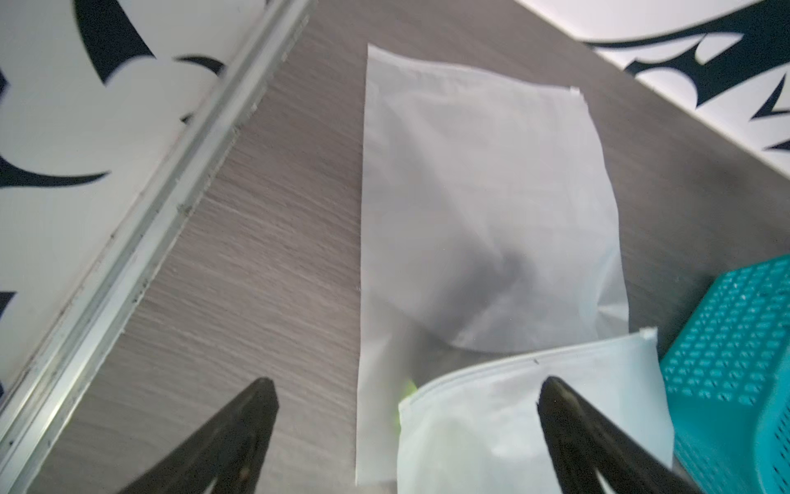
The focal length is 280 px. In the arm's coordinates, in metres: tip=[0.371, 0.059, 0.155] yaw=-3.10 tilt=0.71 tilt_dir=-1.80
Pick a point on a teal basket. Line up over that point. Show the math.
Teal basket: pixel (725, 366)
Spot straight below the gripper: (366, 339)
Offset right in the picture ≈ 0.275 m
Offset up in the picture ≈ -0.019 m
Picture right, in the arm's axes = (cos(yaw), sin(yaw)) = (cos(-3.10), sin(-3.10)) = (-0.999, -0.042)
Picture up, in the arm's axes = (-sin(yaw), cos(yaw)) = (0.042, -0.999)
Move = offset right × picture right + offset up × picture up = 0.275 × (-0.999, -0.042) + (-0.019) × (0.042, -0.999) = (-0.276, 0.007) m
Target = tip + move = (0.371, 0.059) + (-0.276, 0.007) = (0.095, 0.066) m
Distance to move = √((-0.276)² + 0.007²) = 0.276 m
Lined up to begin with (within 0.02 m)? 0.276 ≥ 0.02, so no
